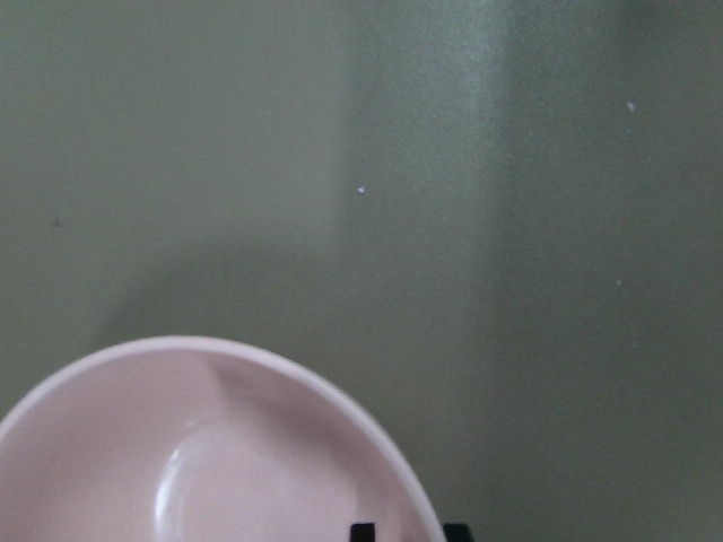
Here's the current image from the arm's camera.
1. Could you work out the distance between point (609, 181) and point (358, 402), in m? Tell me briefly.
Somewhere around 0.110 meters.
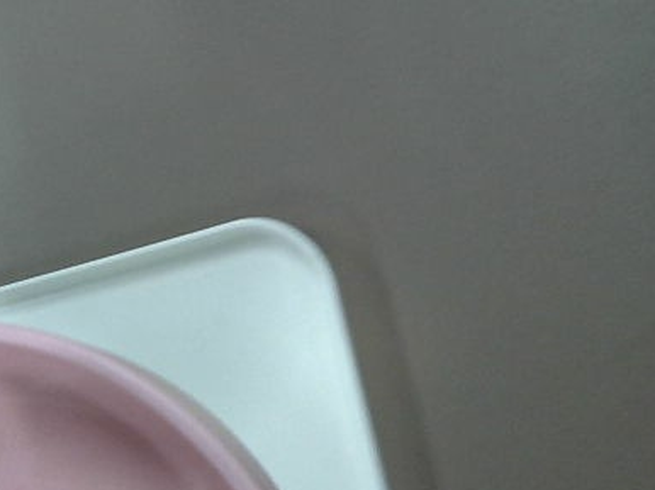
2. Could you work out the distance between point (353, 409) and point (581, 258), in m? Tell me briefly.
Somewhere around 0.101 meters.
